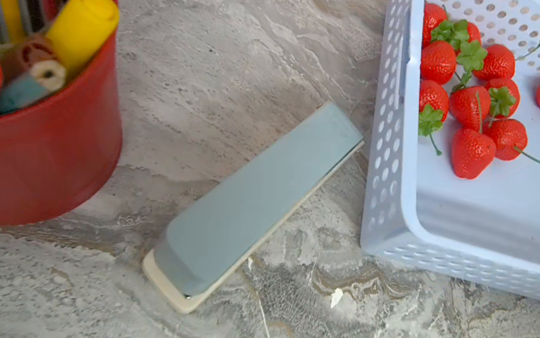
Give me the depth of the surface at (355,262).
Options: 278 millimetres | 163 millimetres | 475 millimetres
278 millimetres
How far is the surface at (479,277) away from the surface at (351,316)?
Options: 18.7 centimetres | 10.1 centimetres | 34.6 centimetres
10.1 centimetres
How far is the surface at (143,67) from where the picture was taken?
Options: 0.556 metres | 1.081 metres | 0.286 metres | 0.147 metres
0.286 metres
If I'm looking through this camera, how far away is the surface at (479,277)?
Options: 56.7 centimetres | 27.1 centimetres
27.1 centimetres
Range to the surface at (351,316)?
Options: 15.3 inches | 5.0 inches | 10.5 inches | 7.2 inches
10.5 inches
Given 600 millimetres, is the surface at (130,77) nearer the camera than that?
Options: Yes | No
Yes
